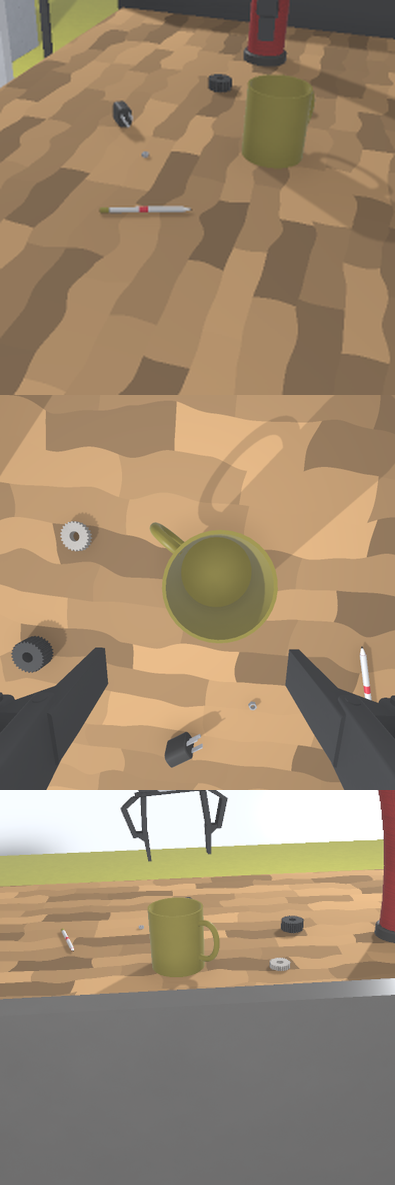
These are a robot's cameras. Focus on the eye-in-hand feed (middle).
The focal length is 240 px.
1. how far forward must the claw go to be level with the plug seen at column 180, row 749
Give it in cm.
14.7 centimeters
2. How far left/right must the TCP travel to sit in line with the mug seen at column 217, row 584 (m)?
right: 0.025 meters
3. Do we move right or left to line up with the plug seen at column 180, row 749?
left
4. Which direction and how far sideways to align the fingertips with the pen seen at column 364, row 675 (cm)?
right: 21.3 centimeters
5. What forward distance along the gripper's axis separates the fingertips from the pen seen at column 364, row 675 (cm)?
16.2 centimeters
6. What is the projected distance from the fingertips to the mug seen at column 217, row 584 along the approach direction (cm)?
17.8 centimeters
